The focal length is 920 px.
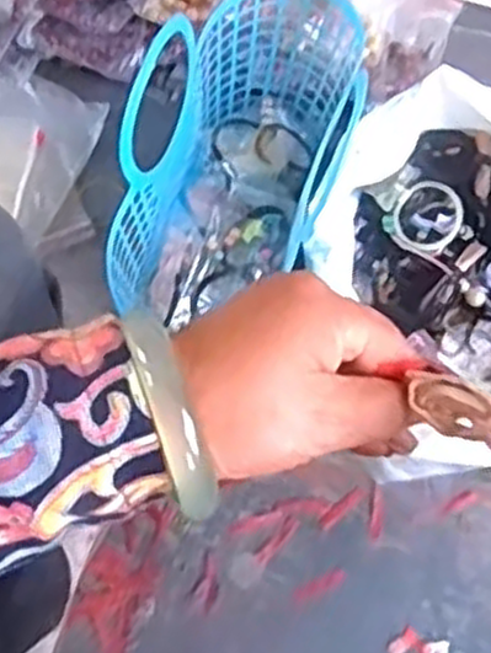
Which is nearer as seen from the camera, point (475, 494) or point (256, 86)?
point (256, 86)

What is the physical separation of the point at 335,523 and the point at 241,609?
0.11 m

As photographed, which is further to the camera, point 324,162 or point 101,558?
point 101,558

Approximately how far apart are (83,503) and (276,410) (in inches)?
2.74

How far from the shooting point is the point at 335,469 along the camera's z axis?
0.88 metres

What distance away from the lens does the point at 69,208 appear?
76.2 centimetres

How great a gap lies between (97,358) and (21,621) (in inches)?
18.81

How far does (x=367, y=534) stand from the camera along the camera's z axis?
2.849 feet

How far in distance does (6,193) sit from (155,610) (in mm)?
389

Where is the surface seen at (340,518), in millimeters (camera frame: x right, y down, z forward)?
(85, 172, 872)

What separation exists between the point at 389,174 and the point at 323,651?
424mm

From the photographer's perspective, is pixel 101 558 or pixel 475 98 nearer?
pixel 475 98

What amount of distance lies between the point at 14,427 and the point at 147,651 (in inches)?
23.45

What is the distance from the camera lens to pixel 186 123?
0.64 meters

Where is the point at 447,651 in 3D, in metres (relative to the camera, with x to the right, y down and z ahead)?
(0.170, 0.273, 0.838)

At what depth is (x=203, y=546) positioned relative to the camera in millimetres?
863

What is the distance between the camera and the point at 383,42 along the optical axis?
0.77 m

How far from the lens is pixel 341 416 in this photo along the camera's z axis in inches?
12.36

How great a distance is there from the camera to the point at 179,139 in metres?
0.65

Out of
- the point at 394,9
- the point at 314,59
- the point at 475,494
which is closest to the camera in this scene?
the point at 314,59

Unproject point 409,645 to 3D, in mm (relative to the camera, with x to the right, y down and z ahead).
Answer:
(139, 270, 840)

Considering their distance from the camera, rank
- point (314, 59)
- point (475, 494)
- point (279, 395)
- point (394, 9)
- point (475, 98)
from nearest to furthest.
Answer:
point (279, 395)
point (475, 98)
point (314, 59)
point (394, 9)
point (475, 494)

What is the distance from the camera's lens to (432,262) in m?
0.69
